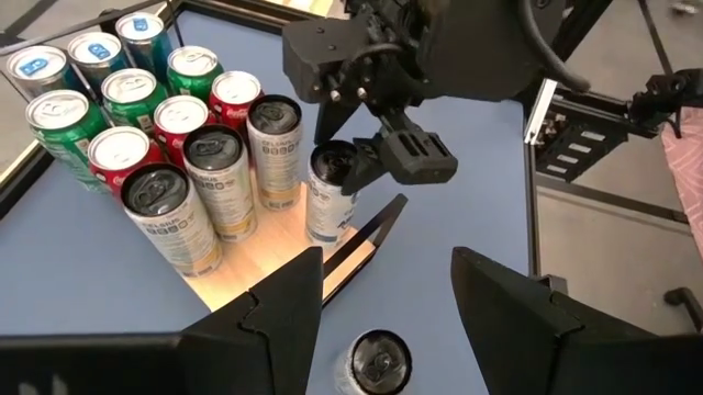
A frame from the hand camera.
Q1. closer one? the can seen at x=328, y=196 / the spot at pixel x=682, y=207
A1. the can seen at x=328, y=196

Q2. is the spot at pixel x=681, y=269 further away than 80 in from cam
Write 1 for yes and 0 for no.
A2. 0

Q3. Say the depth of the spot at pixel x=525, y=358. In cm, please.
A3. 6.8 cm

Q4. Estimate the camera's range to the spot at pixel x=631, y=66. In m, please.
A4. 2.007 m

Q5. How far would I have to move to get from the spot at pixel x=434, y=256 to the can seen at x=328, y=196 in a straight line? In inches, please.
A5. 9.7 in

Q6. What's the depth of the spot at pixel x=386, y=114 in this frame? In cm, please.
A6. 27.9 cm

